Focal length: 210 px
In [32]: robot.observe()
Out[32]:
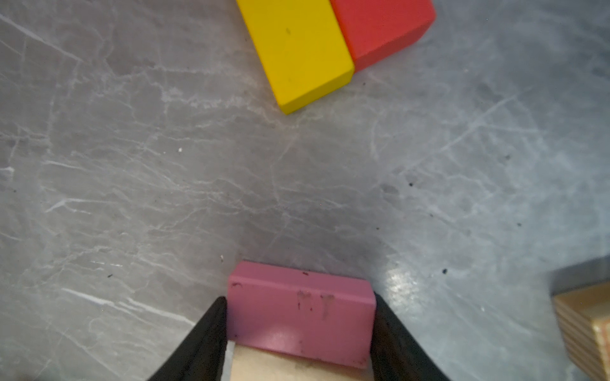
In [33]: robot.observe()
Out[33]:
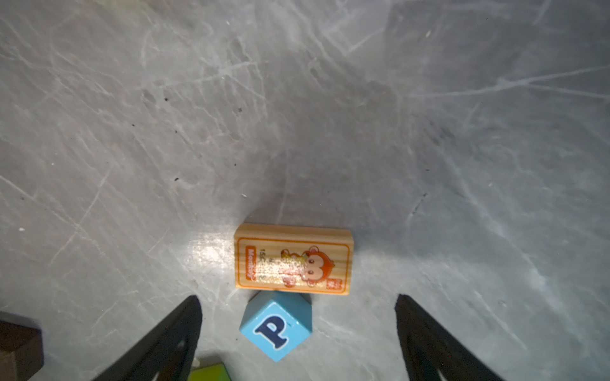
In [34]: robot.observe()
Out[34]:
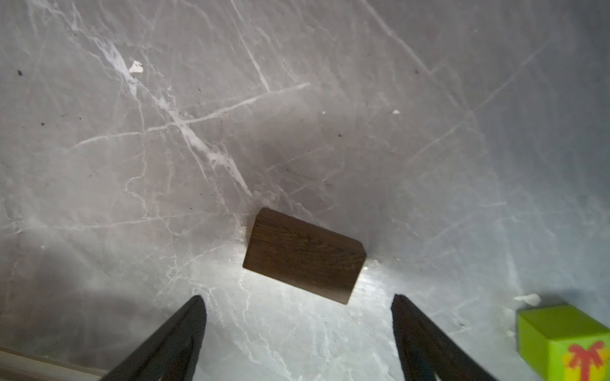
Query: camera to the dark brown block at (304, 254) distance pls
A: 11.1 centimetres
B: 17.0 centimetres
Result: A
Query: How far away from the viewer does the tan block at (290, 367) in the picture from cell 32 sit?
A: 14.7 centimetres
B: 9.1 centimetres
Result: B
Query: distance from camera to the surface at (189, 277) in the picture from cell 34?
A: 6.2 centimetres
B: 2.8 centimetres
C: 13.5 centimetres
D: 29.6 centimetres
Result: C
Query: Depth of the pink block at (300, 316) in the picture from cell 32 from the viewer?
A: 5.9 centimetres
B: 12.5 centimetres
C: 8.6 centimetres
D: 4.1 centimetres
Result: C
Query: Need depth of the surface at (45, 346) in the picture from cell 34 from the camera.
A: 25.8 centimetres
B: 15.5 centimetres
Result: B
